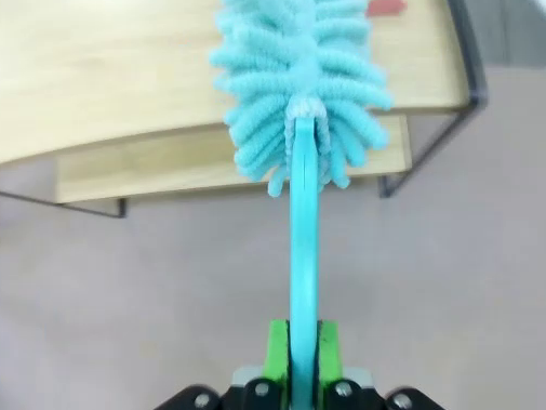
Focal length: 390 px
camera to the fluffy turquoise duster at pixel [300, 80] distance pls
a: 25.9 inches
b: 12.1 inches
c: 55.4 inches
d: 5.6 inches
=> d
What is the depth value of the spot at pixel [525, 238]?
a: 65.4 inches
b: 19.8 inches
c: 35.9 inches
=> b
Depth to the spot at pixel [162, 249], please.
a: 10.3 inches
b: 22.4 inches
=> b
